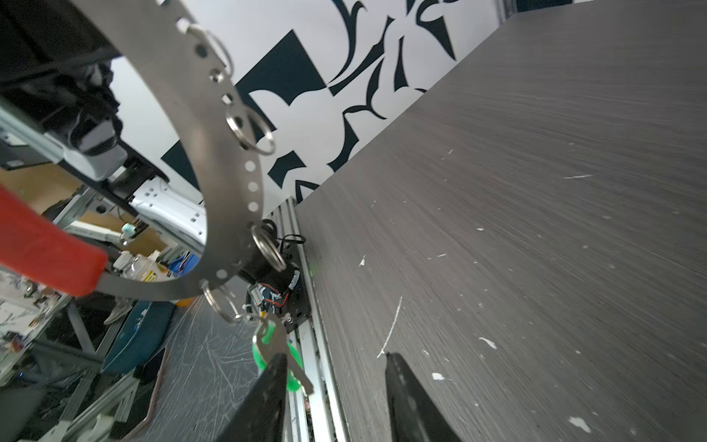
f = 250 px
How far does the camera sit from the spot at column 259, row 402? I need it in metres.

Approx. 0.069 metres

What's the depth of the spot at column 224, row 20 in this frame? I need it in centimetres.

Approx. 51.8 centimetres

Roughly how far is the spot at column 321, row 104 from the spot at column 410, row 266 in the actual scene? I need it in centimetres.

Approx. 48.2 centimetres

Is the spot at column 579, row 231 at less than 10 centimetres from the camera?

No

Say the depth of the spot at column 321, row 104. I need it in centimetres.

Approx. 65.0 centimetres

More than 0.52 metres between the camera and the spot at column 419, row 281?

No

